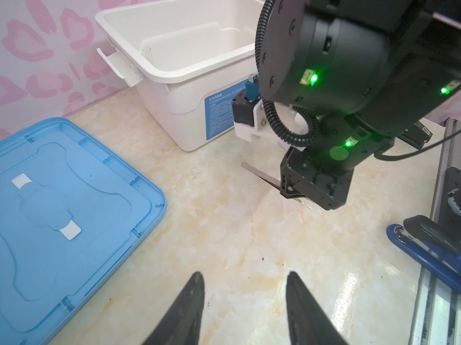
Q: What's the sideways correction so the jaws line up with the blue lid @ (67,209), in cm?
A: Left 27.9 cm
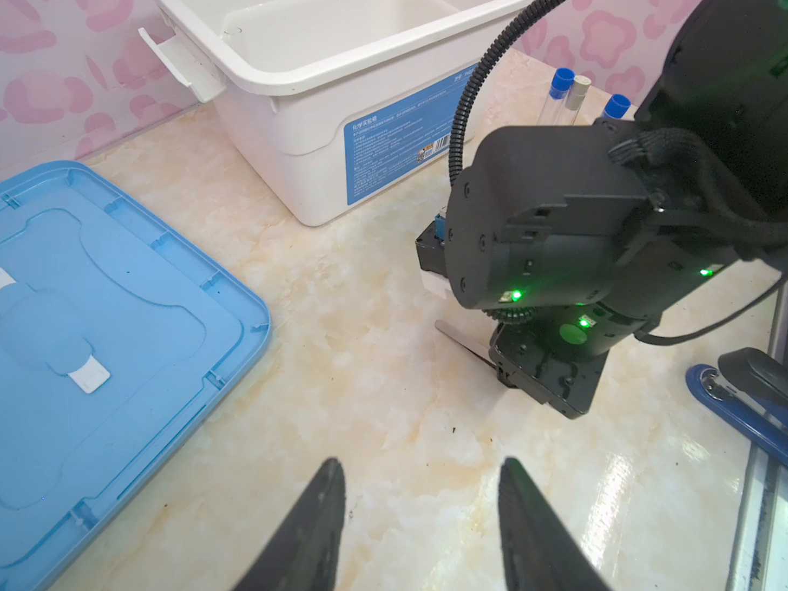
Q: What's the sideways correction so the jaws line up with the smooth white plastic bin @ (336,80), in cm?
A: Left 5.8 cm
